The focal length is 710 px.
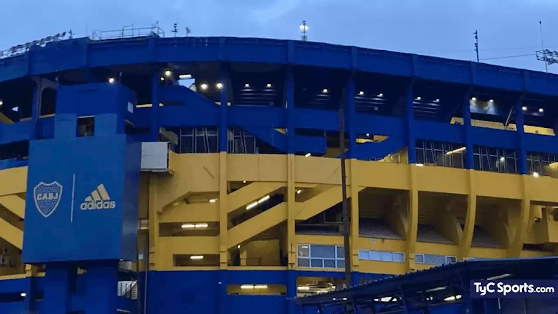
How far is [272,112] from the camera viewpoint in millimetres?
47625

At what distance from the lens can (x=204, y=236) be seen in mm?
47125

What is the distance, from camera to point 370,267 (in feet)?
154

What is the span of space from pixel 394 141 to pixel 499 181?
27.5 ft

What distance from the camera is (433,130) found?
50875 mm

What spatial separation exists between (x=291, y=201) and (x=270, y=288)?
623cm

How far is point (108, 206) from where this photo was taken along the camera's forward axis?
41562mm

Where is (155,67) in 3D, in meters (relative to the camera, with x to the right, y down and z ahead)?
(-8.29, -6.03, 48.12)

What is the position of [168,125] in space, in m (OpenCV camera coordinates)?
(-7.24, -2.08, 47.00)

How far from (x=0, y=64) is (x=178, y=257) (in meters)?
19.3

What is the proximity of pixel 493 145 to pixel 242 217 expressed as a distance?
19221mm

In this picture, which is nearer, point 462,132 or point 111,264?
point 111,264

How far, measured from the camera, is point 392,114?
54.0m

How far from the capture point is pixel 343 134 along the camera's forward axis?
41469 millimetres

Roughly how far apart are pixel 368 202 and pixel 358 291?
24.6 meters

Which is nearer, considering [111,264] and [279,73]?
[111,264]

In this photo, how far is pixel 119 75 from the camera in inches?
1967

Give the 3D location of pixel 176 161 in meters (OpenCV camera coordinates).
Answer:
(-6.62, 0.27, 46.06)

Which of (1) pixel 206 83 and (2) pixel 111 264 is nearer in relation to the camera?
(2) pixel 111 264

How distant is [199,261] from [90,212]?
9677 millimetres

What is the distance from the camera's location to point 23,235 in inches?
1682
